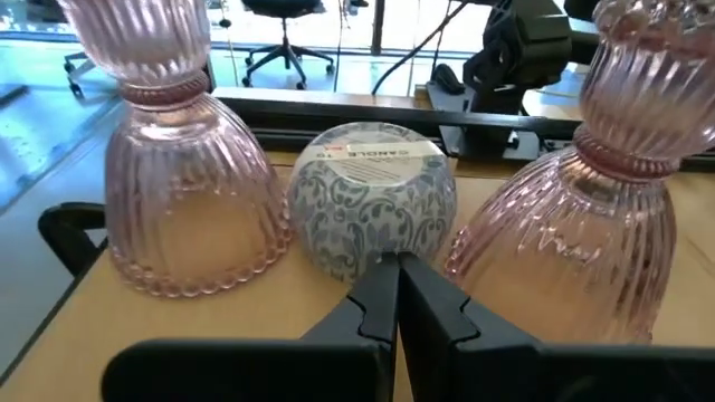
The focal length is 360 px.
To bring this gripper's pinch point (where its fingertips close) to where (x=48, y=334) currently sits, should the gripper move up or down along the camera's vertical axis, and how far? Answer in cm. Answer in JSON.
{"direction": "down", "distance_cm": 2.0}

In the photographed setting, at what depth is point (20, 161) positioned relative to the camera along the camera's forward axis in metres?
1.770

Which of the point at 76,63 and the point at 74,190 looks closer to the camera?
the point at 74,190

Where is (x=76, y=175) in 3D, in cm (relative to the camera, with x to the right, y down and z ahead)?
(-135.6, -14.0, 170.8)

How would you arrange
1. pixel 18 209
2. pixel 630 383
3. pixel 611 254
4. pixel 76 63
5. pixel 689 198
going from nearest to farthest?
pixel 630 383 < pixel 611 254 < pixel 689 198 < pixel 18 209 < pixel 76 63

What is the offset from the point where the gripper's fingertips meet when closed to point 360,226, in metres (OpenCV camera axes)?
(-0.010, -0.013, 0.002)

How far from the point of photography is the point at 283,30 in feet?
8.551

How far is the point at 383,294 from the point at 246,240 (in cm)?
6.3

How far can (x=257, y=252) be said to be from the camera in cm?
12.6

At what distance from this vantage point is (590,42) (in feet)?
1.247

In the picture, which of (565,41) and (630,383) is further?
(565,41)

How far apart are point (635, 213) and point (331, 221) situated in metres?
0.085

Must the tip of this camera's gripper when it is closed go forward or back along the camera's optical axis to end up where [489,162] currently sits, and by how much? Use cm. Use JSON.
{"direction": "forward", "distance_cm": 33.1}

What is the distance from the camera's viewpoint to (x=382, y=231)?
4.41 inches

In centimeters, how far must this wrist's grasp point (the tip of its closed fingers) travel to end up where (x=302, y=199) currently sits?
3.8

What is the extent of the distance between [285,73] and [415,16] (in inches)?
46.76

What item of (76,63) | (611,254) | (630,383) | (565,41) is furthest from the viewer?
(76,63)

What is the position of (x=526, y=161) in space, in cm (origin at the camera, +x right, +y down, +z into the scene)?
(20.1, -5.3, 43.7)

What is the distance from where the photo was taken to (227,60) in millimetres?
2555

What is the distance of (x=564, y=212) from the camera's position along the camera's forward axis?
4.01 inches

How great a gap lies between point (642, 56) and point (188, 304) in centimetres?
13.7

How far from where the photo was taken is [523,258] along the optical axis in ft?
0.357

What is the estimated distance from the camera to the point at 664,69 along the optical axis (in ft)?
0.238

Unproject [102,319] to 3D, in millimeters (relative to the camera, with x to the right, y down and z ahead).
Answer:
(-80, 36, 111)

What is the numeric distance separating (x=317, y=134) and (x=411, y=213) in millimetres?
354

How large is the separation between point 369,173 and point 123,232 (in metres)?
0.077
